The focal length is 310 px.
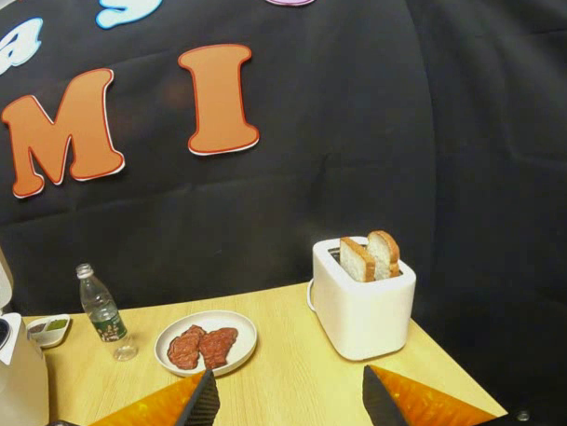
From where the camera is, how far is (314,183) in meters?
0.693

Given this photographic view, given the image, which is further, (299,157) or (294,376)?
(299,157)

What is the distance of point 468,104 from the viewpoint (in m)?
0.562

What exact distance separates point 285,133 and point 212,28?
0.347 meters

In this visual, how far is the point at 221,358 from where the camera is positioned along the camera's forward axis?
43.6 cm

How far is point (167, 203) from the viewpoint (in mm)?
650

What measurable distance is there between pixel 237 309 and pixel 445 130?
697mm

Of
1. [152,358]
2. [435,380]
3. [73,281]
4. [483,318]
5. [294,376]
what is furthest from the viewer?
[73,281]

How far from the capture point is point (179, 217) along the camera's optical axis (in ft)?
2.177

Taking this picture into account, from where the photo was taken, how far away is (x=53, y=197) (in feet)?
1.923

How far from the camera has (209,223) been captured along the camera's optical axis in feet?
2.231

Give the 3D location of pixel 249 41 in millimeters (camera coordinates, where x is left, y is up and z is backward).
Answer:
(77, 451, -581)

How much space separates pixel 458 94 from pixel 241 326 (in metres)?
0.767

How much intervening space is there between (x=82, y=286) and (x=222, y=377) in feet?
0.986

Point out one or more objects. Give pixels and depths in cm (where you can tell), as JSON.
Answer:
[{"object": "wooden table", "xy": [299, 422], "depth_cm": 29.6}, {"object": "water bottle", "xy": [104, 315]}, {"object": "white toaster", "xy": [364, 309], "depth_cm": 36.9}, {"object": "small dish", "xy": [48, 329], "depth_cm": 54.8}]

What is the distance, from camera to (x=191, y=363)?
431 millimetres

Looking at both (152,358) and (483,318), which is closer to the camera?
(152,358)

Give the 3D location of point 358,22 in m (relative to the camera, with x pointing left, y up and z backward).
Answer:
(-0.188, 0.556, -0.598)
